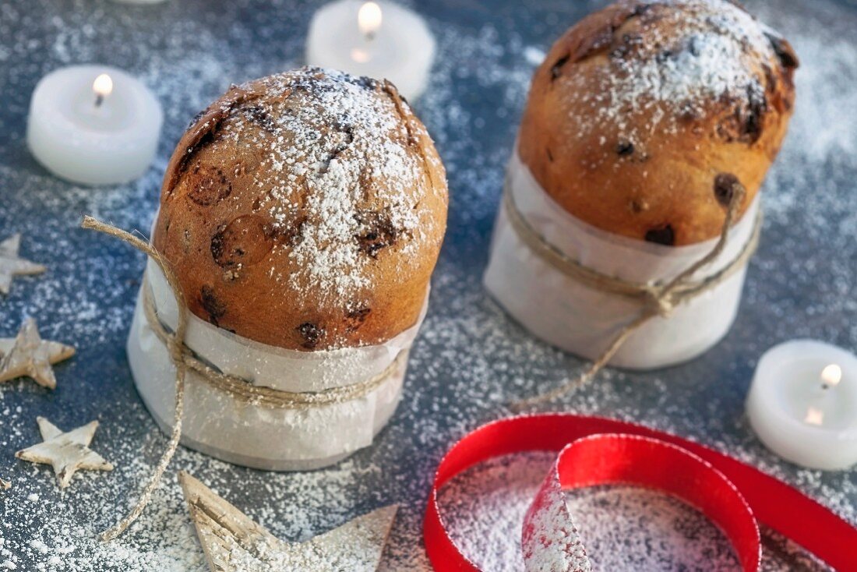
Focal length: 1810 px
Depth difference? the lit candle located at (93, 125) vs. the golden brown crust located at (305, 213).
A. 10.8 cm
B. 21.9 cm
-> A
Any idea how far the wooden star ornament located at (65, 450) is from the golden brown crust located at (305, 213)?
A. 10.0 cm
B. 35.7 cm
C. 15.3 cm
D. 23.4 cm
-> A
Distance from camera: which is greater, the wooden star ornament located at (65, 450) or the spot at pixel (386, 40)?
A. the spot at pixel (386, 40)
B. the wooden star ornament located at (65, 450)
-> A
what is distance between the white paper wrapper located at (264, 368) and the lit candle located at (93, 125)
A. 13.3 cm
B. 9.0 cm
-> A
